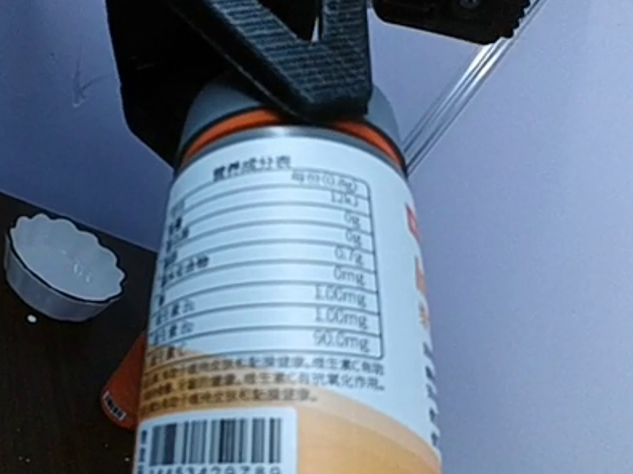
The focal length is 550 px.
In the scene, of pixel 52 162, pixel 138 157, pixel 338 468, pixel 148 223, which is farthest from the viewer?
pixel 148 223

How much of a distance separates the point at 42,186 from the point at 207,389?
71.4 centimetres

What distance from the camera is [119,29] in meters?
0.144

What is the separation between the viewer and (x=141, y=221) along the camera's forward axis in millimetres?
785

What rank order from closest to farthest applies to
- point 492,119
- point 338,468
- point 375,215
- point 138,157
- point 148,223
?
point 338,468, point 375,215, point 138,157, point 148,223, point 492,119

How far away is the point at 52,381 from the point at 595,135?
0.750 metres

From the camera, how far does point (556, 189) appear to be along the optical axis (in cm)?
73.1

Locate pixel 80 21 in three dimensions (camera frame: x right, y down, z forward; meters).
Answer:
(-0.281, -0.265, 0.582)

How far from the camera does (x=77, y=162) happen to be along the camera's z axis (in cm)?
68.6

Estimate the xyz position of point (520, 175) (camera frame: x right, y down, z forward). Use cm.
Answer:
(30.7, -9.4, 78.2)

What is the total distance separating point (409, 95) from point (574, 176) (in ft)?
1.001

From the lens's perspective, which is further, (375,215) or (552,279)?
(552,279)

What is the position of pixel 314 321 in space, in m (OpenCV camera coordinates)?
(0.000, 0.011, 0.074)

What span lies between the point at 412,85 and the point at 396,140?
80.7 cm

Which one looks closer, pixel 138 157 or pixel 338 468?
pixel 338 468

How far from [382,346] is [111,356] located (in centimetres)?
50.0

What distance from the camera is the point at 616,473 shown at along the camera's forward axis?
0.534 meters

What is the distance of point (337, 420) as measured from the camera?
0.221ft

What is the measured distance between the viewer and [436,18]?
0.183 m

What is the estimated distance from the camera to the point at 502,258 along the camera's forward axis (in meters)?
0.755

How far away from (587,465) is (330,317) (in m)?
0.641

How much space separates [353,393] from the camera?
0.230ft

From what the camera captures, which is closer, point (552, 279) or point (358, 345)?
point (358, 345)
